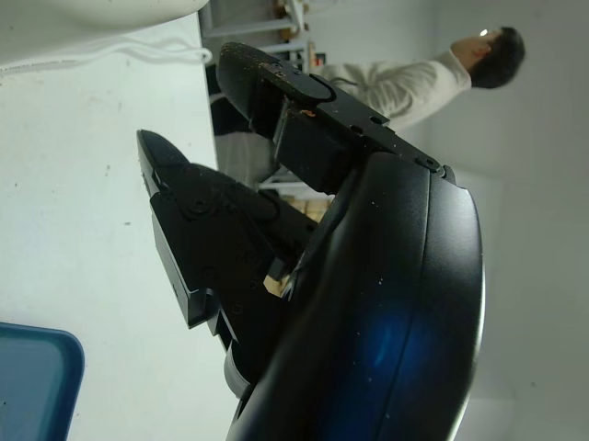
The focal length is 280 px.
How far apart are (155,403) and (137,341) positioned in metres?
0.094

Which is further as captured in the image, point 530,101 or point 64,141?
point 530,101

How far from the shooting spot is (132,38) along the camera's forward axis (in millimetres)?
298

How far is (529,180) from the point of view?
2280 mm

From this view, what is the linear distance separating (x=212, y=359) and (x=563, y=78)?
3071mm

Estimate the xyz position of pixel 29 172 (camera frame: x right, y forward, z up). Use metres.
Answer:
(-0.190, 0.202, 0.032)

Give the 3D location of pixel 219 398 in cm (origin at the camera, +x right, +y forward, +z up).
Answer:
(-11.8, 49.7, -33.0)

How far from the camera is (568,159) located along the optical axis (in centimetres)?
208.3

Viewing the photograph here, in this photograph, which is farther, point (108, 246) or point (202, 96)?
point (202, 96)

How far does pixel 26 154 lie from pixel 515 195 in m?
3.067

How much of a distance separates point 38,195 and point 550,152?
10.057 ft

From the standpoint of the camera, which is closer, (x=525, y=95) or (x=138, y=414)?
(x=138, y=414)

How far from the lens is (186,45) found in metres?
0.390

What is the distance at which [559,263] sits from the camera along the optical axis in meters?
2.163

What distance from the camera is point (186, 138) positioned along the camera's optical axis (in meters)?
0.397

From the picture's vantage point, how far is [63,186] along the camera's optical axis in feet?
0.746

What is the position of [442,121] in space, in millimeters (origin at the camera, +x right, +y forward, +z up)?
(1558, 2733, 933)

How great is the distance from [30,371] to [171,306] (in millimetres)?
171

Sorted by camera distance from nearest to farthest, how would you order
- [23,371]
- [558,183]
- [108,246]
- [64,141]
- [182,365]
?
[23,371] → [64,141] → [108,246] → [182,365] → [558,183]

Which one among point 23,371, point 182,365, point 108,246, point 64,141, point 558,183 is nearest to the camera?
point 23,371

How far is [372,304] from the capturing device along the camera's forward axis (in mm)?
56

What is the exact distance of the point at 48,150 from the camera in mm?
215

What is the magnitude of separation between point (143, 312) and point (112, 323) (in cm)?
4.0
